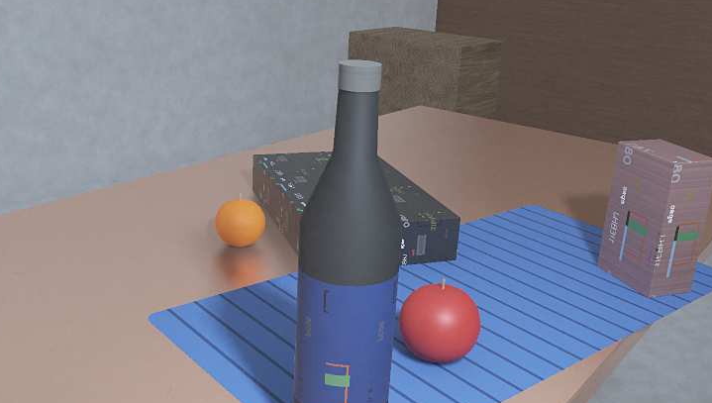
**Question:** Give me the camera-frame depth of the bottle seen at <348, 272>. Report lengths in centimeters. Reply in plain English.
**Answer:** Looking through the camera, the bottle seen at <348, 272> is about 53.2 centimetres away.

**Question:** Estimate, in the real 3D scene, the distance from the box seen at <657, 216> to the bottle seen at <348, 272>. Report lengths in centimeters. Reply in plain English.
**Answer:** The Euclidean distance from the box seen at <657, 216> to the bottle seen at <348, 272> measures 48.7 centimetres.

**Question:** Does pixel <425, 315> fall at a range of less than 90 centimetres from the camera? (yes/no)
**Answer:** Yes.

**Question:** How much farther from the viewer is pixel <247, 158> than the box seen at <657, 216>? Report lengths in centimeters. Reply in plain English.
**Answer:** In this image, pixel <247, 158> is behind the box seen at <657, 216> by roughly 47.2 centimetres.

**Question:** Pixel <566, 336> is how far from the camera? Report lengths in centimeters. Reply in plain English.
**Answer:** The camera is separated from pixel <566, 336> by 79.8 centimetres.

